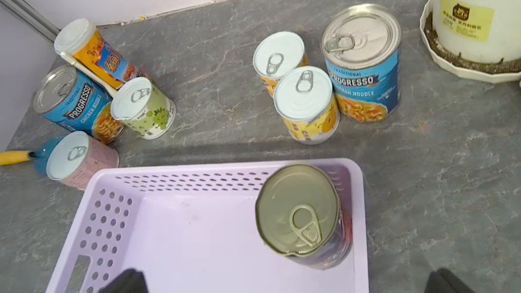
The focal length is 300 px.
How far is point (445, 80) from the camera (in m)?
0.381
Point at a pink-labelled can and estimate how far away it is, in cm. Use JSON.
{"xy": [82, 159], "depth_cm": 42.9}
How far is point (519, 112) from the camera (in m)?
0.336
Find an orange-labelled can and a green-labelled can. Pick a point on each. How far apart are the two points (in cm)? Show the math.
Orange-labelled can: at (95, 52), depth ≈ 44.7 cm
Green-labelled can: at (144, 108), depth ≈ 44.4 cm
Gap in the image plane ≈ 11.0 cm
Depth gap = 44.7 - 44.4 = 0.3 cm
Total distance = sqrt(gap in the image plane^2 + depth gap^2) = sqrt(11.0^2 + 0.3^2) = 11.0 cm
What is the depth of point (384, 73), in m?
0.310
